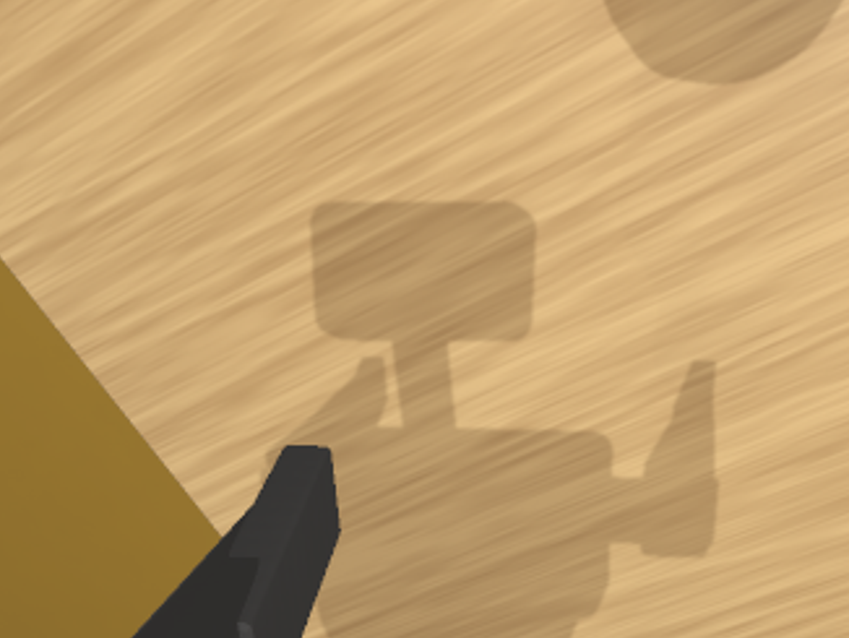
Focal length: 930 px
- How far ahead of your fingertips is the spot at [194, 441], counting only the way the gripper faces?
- About 15.0cm.
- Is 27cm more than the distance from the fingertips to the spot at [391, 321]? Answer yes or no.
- Yes.
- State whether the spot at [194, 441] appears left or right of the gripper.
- Left.
